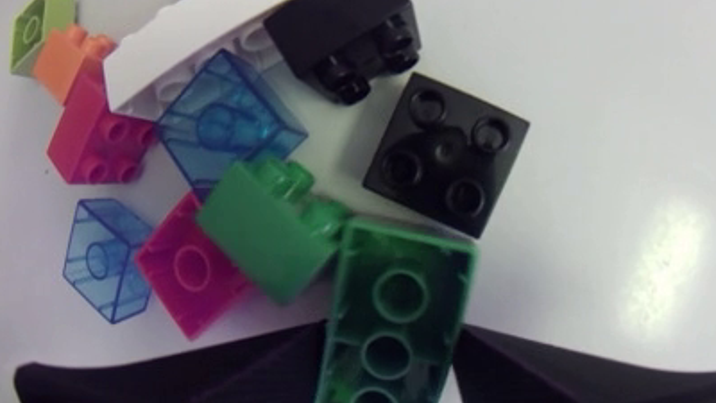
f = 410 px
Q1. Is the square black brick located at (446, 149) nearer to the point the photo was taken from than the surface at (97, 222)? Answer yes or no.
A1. yes

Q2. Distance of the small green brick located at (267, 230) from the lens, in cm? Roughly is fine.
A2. 9

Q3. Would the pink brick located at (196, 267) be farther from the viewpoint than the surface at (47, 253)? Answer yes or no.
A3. no

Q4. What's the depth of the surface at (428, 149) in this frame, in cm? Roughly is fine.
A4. 10

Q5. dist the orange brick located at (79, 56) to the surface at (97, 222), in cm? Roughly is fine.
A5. 6

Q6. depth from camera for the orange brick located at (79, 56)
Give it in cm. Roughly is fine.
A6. 11

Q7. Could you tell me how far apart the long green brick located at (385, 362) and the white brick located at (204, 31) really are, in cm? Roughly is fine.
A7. 11

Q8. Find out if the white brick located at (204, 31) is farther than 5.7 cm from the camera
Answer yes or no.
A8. yes

